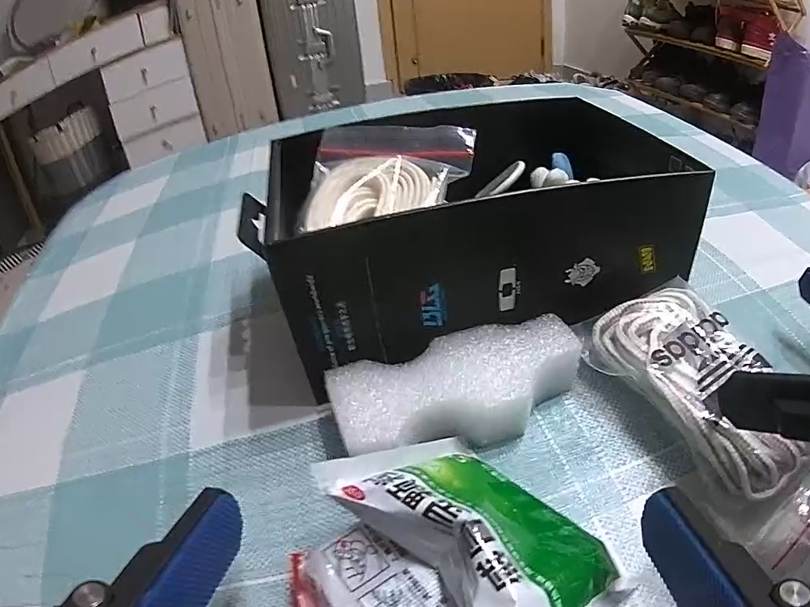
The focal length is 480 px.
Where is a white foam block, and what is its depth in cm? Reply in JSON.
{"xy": [478, 380], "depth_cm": 16.2}
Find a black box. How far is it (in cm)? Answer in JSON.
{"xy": [374, 289], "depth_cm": 15.7}
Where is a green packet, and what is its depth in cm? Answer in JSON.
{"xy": [530, 581], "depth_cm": 9.8}
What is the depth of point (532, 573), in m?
0.103
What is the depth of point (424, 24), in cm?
196.2
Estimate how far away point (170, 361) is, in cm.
21.1
